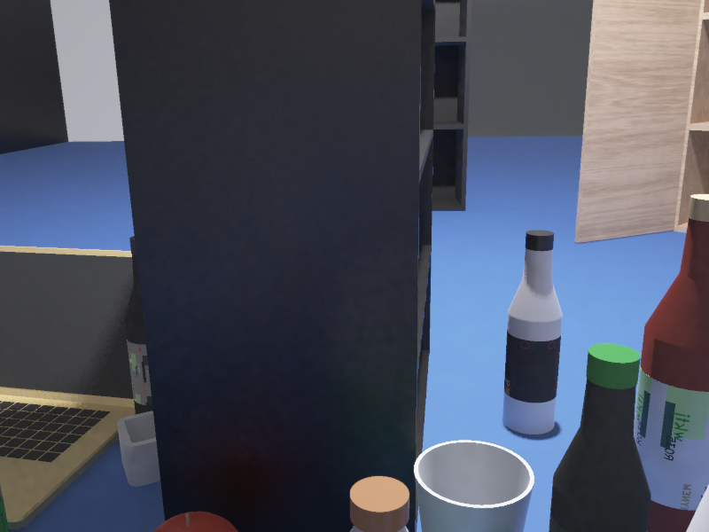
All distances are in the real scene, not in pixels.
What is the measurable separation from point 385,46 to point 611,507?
326 mm

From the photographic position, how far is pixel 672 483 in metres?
0.555

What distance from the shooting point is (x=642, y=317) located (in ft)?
3.672

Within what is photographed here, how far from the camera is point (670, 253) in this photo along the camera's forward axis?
1532mm

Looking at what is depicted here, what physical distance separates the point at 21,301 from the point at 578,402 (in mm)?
747

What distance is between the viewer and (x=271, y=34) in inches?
17.62

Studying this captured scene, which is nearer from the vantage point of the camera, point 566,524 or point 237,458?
point 566,524

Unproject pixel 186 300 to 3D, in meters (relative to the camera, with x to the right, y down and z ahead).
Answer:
(-0.131, 0.027, 0.510)

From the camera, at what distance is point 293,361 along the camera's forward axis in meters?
0.512

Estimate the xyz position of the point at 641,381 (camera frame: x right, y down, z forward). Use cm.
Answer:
(24.9, 10.0, 56.9)

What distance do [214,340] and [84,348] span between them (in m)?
0.411

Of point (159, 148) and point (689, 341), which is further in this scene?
point (689, 341)

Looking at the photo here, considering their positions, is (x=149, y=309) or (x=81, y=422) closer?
(x=149, y=309)

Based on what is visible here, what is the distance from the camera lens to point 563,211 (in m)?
2.037

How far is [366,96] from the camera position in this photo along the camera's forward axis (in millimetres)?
450

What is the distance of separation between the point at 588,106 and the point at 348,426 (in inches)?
49.87

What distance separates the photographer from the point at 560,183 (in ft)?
8.458
